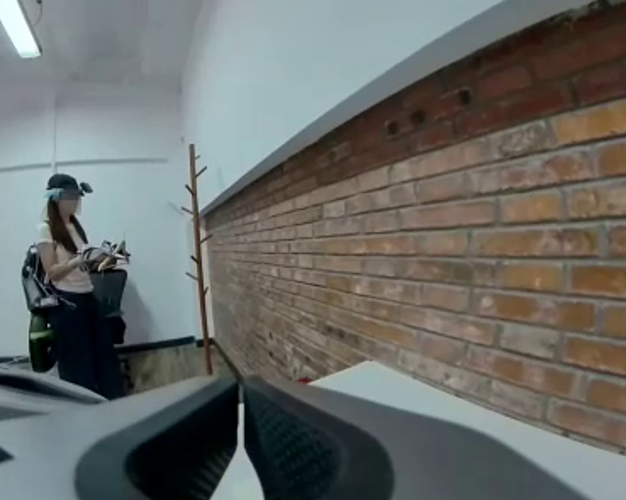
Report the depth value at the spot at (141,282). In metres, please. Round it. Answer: That's 2.27 metres.
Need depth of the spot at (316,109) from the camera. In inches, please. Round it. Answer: Its depth is about 25 inches.
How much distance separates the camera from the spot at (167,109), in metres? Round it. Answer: 2.41 metres, roughly.
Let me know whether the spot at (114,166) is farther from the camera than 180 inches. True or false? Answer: false
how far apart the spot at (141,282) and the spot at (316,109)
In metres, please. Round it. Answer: Just about 2.54 metres.
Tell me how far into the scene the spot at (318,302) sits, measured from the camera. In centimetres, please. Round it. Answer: I'd estimate 96 centimetres.
